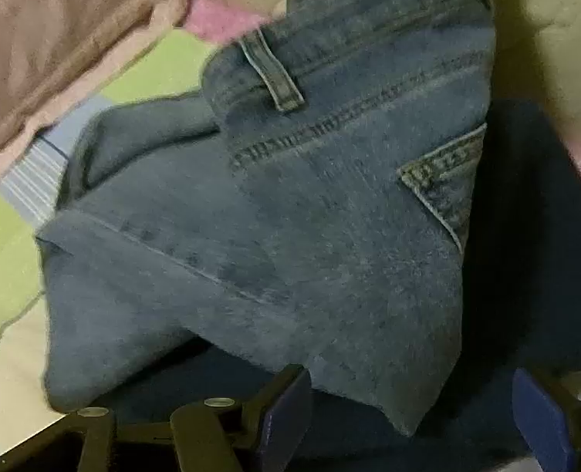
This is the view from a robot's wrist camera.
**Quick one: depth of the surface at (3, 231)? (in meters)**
0.490 meters.

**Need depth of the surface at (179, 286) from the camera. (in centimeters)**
28.5 centimeters.

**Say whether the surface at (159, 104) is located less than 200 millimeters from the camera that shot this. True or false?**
False.

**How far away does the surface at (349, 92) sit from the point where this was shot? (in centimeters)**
24.9 centimeters.

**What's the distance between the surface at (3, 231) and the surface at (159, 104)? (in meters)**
0.209 meters.

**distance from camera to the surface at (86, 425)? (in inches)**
3.4 inches.

